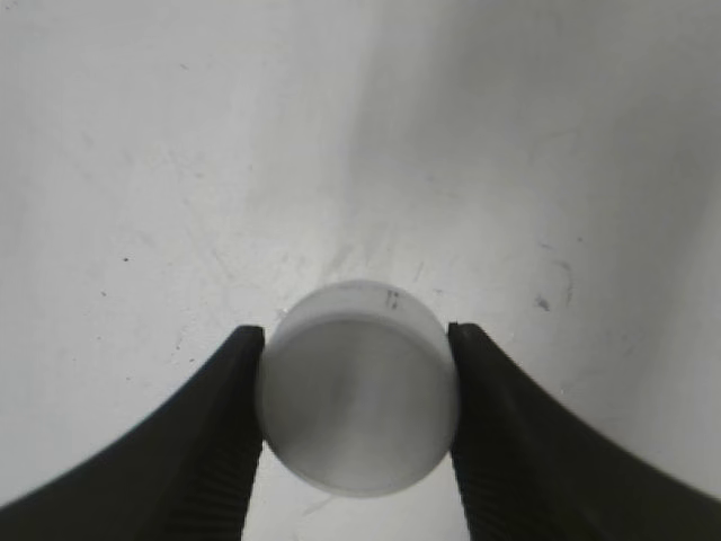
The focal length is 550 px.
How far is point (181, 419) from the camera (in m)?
0.08
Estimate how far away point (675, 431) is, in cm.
19.0
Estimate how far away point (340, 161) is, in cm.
18.3
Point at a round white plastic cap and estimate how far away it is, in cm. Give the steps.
Location: (358, 389)
Edge pixels: (351, 281), (361, 496)
Size in pixels = sqrt((361 - 351)**2 + (496 - 281)**2) = 215 px
True size ~ 4.2 cm
Distance = focal length * true size / size in pixels = 550 * 4.2 / 215 = 10.7 cm
